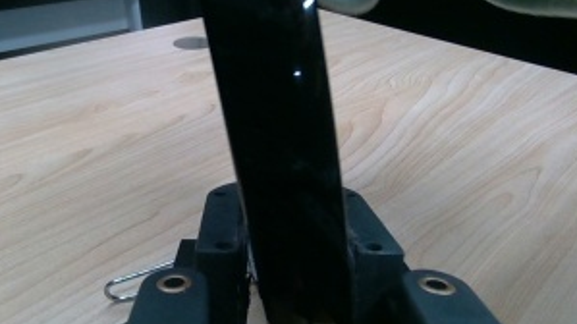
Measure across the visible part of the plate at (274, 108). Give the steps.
Physical size ≈ 1.6 cm
Edge pixels: (237, 181), (338, 162)
Apparent size = sqrt((338 - 237)^2 + (181 - 162)^2) = 103 px
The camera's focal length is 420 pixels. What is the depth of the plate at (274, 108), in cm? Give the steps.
Distance from the camera = focal length * physical size / apparent size = 420 * 1.6 / 103 = 6.5 cm
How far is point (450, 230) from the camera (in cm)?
24.3
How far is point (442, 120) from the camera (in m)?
0.355
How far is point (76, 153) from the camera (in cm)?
30.3
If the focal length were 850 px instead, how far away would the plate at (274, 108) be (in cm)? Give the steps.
Distance from the camera = focal length * physical size / apparent size = 850 * 1.6 / 103 = 13.2 cm
